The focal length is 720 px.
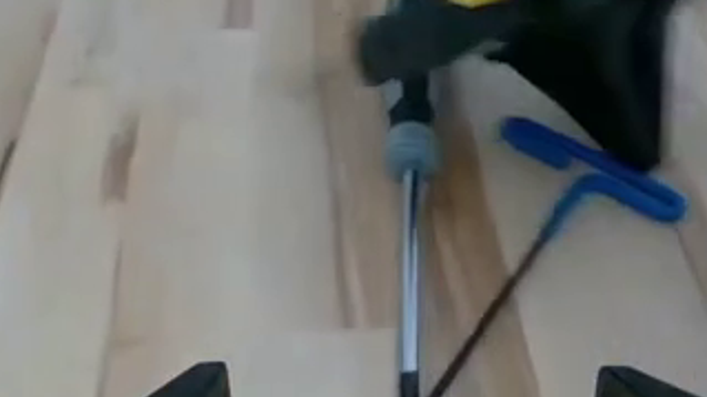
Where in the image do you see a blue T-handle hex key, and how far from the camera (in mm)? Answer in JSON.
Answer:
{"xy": [586, 174], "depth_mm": 291}

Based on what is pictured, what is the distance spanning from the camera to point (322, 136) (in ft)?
0.970

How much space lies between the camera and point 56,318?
22.5cm

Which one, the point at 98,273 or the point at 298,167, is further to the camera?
the point at 298,167

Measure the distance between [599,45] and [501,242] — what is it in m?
0.080

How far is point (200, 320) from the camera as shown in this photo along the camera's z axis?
0.753 feet

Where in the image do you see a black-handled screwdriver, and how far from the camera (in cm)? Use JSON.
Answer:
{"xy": [406, 207], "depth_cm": 26.6}

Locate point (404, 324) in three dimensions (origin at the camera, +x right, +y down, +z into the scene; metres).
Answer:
(0.017, 0.042, 0.234)

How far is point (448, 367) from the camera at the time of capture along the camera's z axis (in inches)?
8.85

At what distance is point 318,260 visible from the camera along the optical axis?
0.823ft

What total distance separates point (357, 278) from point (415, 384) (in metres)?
0.046

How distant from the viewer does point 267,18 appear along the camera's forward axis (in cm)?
34.9

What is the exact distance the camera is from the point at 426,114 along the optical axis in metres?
0.286

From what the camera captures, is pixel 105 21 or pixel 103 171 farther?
pixel 105 21

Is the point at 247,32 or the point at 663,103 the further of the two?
the point at 247,32

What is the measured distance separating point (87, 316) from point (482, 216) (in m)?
0.145

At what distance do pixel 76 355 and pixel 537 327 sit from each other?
15.0cm

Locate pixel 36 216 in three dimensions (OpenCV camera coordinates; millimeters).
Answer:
(-113, 7, 254)

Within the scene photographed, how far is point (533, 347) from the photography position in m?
0.233
